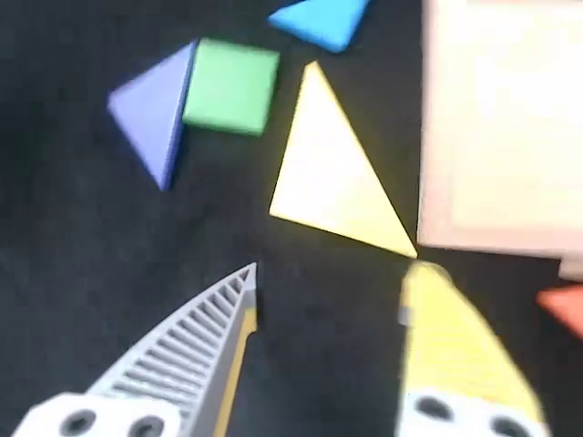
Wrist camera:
Prompt: What depth does the camera see point (365, 81) at? Reply in plain English.
Response: The z-distance from the camera to point (365, 81) is 19.0 cm.

Prompt: Can you estimate how far point (365, 81) is from point (80, 210)? Reply in plain English.
Response: The actual distance between point (80, 210) and point (365, 81) is close to 14.5 cm.

Prompt: Checking: how far is point (447, 117) from point (335, 256)? Reply in plain English.
Response: The 3D distance between point (447, 117) and point (335, 256) comes to 8.0 cm.

Prompt: Please give distance of point (103, 160) from point (564, 362). Reply in plain English.
Response: The 3D distance between point (103, 160) and point (564, 362) comes to 23.6 cm.

